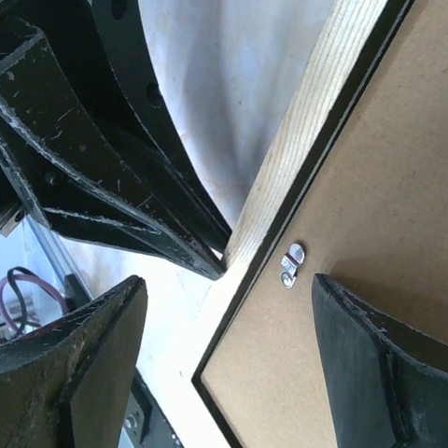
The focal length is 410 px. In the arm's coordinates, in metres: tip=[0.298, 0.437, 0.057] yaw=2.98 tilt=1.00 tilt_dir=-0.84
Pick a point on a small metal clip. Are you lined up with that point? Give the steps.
Small metal clip: pixel (293, 259)
Going straight down, the gripper lands at: (282, 263)
Gap right in the picture ≈ 0.005 m
Gap up in the picture ≈ 0.004 m
Picture right, in the arm's axes = (cos(yaw), sin(yaw)) = (cos(2.98), sin(2.98)) = (-0.987, 0.161)
Picture up, in the arm's axes = (-sin(yaw), cos(yaw)) = (-0.161, -0.987)
Move = gap right * picture right + gap up * picture up = 0.005 * (-0.987, 0.161) + 0.004 * (-0.161, -0.987) = (-0.006, -0.003) m
New position = tip + move = (0.298, 0.437) + (-0.006, -0.003) = (0.292, 0.434) m
Length of the move = sqrt((-0.006)^2 + (-0.003)^2) = 0.007 m
Lined up (within 0.02 m)? 0.007 < 0.02, so yes
